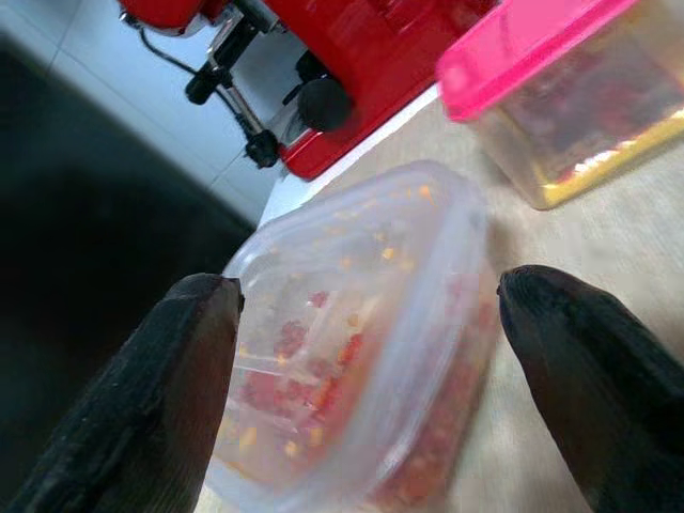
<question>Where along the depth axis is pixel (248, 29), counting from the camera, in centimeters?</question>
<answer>Close to 46.1 cm.</answer>
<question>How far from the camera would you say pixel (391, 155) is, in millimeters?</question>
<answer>The camera is 342 mm from pixel (391, 155).</answer>
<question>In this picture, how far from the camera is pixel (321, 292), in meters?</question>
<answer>Maybe 0.236 m.</answer>
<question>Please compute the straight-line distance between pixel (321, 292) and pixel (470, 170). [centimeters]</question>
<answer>About 10.0 cm apart.</answer>
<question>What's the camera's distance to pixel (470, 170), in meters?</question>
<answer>Looks like 0.213 m.</answer>
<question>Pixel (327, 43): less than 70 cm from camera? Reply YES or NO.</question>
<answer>YES</answer>
